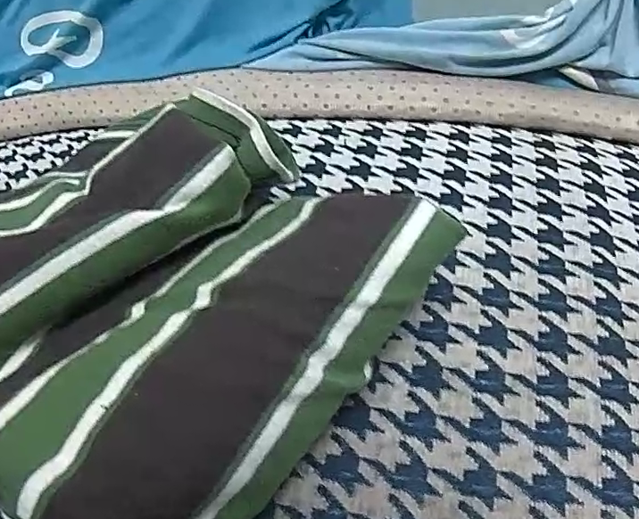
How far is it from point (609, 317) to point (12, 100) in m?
0.43

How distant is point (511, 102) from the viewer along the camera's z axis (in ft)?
1.26

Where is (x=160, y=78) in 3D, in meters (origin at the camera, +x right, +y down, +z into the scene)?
(-0.108, -0.128, 0.442)

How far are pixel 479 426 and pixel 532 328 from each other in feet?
0.18

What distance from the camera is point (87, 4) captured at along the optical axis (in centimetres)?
44.0

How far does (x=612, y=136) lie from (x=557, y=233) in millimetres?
114

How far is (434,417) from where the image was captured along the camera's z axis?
9.28 inches

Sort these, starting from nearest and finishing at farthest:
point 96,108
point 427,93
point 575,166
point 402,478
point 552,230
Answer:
point 402,478 < point 552,230 < point 575,166 < point 427,93 < point 96,108

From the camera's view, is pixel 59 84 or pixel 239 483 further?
pixel 59 84

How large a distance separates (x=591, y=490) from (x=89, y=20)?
1.429 feet

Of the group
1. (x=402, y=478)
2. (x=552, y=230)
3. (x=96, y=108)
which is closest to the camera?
(x=402, y=478)

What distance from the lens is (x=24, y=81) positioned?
465mm

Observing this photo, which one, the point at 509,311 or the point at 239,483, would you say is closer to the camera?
the point at 239,483

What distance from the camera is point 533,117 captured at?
381 millimetres

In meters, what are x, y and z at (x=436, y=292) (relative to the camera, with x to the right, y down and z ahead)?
(0.050, 0.014, 0.282)

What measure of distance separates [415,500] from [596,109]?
10.80 inches

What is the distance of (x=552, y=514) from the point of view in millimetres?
201

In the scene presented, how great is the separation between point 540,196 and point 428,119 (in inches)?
3.90

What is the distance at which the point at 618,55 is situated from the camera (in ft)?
1.22

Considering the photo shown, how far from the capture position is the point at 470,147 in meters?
0.37

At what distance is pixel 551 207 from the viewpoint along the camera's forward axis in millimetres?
318

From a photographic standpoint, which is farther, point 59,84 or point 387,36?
point 59,84

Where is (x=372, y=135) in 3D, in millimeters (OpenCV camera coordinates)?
(30, -73, 384)
